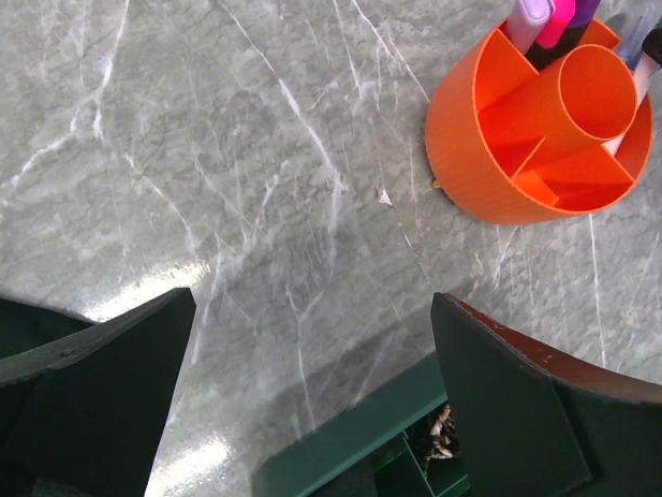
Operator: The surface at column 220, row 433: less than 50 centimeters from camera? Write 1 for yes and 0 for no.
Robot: 1
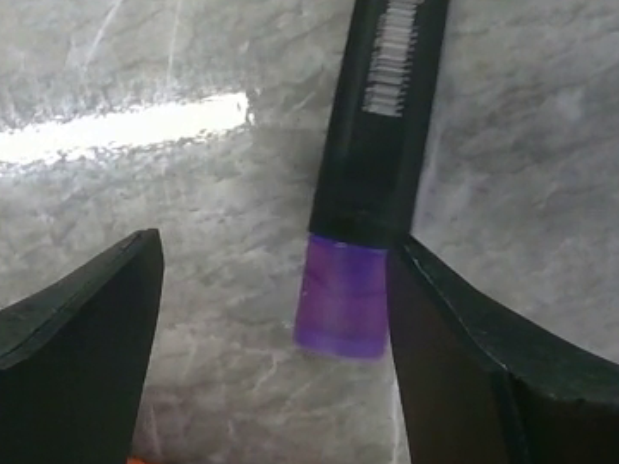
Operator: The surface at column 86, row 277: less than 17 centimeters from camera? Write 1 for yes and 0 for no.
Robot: 1
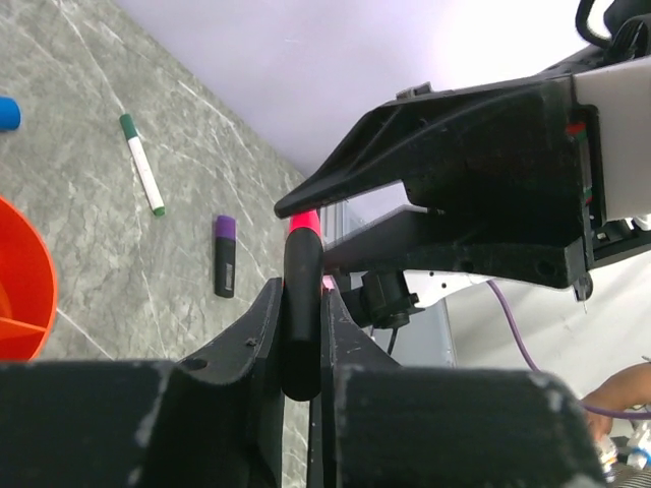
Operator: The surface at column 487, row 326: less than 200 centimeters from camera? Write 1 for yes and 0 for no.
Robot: 1
